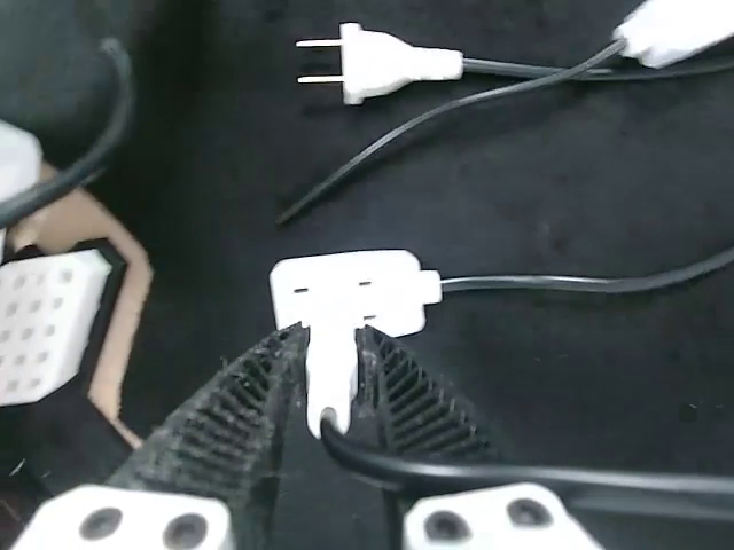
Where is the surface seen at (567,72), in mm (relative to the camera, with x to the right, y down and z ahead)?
(70, -66, 177)

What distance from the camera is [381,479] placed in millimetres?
86

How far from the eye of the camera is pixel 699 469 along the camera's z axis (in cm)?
20.0

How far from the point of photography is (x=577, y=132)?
0.182 m

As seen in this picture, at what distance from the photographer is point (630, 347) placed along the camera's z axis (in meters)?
0.193

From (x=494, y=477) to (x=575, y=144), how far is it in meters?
0.138

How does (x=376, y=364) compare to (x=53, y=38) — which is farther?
(x=53, y=38)

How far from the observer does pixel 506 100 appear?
7.16 inches

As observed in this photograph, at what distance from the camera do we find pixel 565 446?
0.661ft

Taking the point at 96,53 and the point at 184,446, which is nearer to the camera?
the point at 184,446

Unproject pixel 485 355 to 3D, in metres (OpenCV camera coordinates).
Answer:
(0.047, 0.034, 0.197)

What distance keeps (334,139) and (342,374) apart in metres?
0.098

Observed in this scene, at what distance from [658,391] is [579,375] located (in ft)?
0.098

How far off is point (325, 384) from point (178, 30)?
13.9cm

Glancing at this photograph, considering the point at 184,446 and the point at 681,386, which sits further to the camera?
the point at 681,386

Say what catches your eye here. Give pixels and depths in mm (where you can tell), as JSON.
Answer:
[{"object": "loose plug", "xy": [374, 63], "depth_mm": 172}, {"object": "white outlet socket", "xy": [354, 292]}, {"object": "white two-prong plug", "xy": [329, 383], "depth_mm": 117}]

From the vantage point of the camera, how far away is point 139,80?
0.187 metres

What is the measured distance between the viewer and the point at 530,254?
0.623 ft
